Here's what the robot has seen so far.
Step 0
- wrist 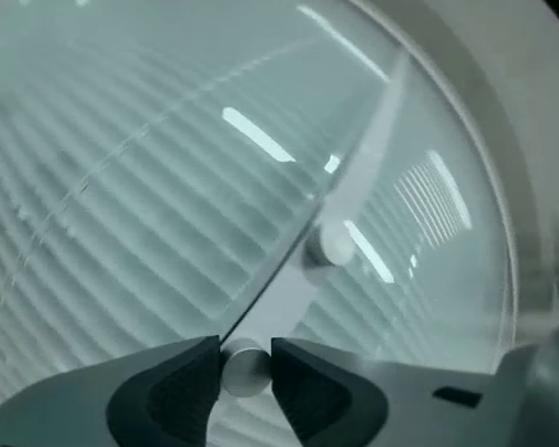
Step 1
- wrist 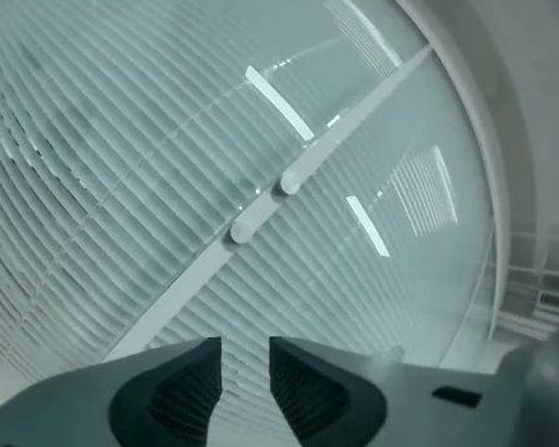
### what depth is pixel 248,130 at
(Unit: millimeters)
309 mm.

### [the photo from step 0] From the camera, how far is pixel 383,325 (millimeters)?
218 mm, roughly.

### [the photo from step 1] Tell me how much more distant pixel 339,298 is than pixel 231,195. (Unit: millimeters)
Around 106 mm, I think.

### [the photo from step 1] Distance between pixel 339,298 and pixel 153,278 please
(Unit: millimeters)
Around 367 mm.

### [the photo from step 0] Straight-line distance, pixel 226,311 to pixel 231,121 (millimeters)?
182 mm

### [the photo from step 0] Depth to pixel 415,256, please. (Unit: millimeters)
The camera is 273 mm from pixel 415,256.

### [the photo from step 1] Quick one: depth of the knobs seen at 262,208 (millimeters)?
Estimated at 279 mm.

